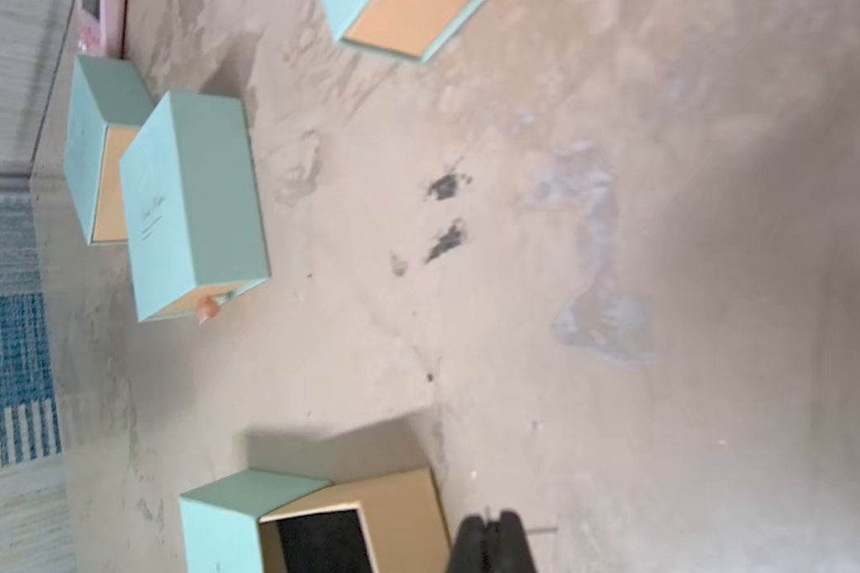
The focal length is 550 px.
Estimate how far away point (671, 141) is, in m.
0.14
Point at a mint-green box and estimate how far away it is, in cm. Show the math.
Position in the image: (108, 108)
Edges: (93, 244), (117, 59)
Size in the image = √((117 − 93)² + (244 − 59)²) = 187 px
Physical size ≈ 12.7 cm
Distance = focal length × physical size ÷ size in the image = 550 × 12.7 ÷ 187 = 37.4 cm
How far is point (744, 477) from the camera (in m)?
0.13
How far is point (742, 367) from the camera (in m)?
0.13
